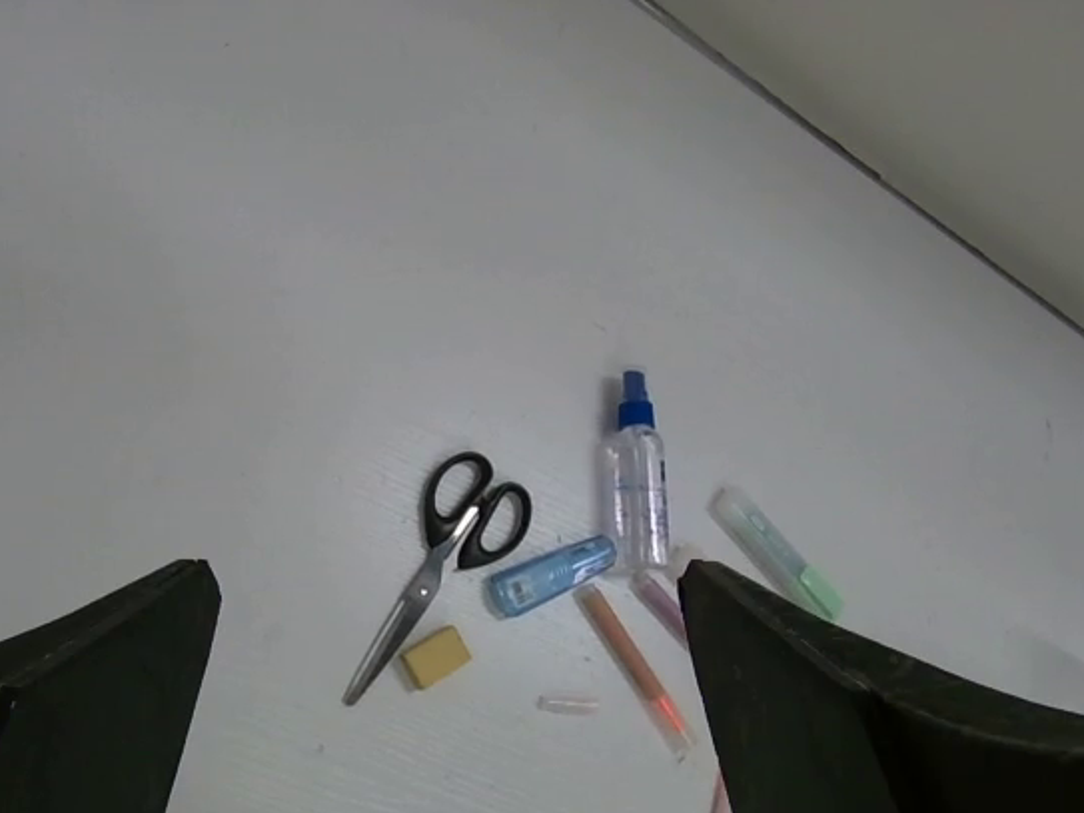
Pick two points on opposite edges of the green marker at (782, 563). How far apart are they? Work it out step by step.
Real size: about 11.7 cm
Edges: (717, 494), (835, 619)
Size in the image = sqrt((835 - 717)^2 + (619 - 494)^2) = 172 px
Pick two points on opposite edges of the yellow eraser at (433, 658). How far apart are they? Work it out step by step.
Real size: about 3.2 cm
Edges: (410, 673), (462, 642)
Size in the image = sqrt((462 - 410)^2 + (673 - 642)^2) = 61 px
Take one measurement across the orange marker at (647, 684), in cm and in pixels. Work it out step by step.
Real size: about 11.8 cm
Edges: (585, 588), (688, 747)
Size in the image = sqrt((688 - 585)^2 + (747 - 588)^2) = 189 px
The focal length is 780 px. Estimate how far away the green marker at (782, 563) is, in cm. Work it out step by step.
Distance = focal length * real size / size in the image = 780 * 11.7 / 172 = 53.1 cm
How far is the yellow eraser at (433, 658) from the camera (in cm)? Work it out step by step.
Distance = focal length * real size / size in the image = 780 * 3.2 / 61 = 40.9 cm
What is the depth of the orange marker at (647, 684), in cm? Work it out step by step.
Distance = focal length * real size / size in the image = 780 * 11.8 / 189 = 48.7 cm
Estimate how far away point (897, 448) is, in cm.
59.8
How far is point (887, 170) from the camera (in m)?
0.660
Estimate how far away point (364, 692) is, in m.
0.408
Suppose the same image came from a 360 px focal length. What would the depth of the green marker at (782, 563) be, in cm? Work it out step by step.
Distance = focal length * real size / size in the image = 360 * 11.7 / 172 = 24.5 cm
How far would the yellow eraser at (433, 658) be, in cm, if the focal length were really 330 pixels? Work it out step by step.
Distance = focal length * real size / size in the image = 330 * 3.2 / 61 = 17.3 cm
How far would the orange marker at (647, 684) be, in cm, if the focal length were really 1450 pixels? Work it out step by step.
Distance = focal length * real size / size in the image = 1450 * 11.8 / 189 = 90.5 cm
